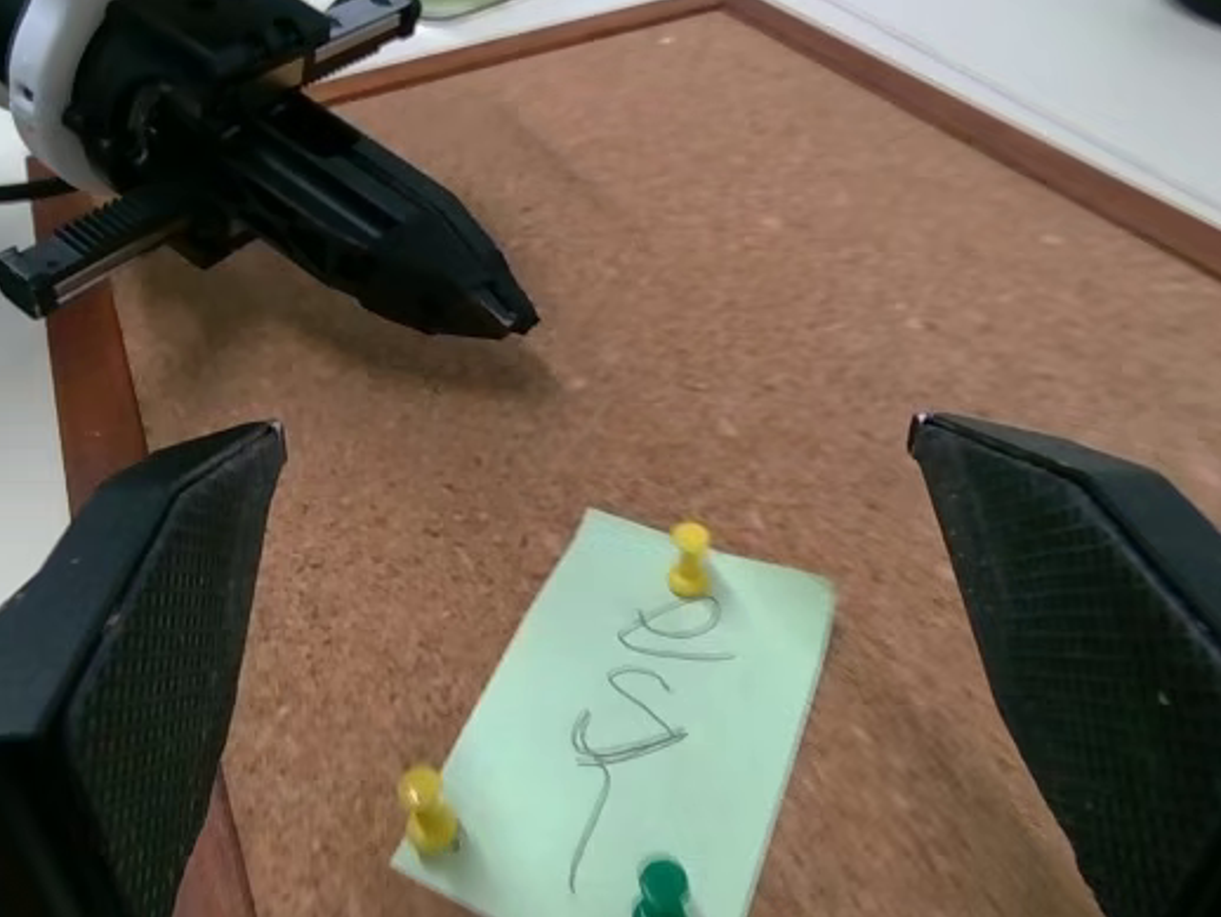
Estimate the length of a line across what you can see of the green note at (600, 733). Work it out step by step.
Physical size ≈ 5.1 cm
Edges: (482, 697), (784, 789)
Apparent size = sqrt((784 - 482)^2 + (789 - 697)^2) = 316 px
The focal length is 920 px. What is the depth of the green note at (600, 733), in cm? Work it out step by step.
Depth = focal length * physical size / apparent size = 920 * 5.1 / 316 = 14.8 cm
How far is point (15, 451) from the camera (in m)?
0.220
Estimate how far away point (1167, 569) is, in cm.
6.5
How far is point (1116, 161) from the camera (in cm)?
30.9
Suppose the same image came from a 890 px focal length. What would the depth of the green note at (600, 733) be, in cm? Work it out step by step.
Depth = focal length * physical size / apparent size = 890 * 5.1 / 316 = 14.4 cm
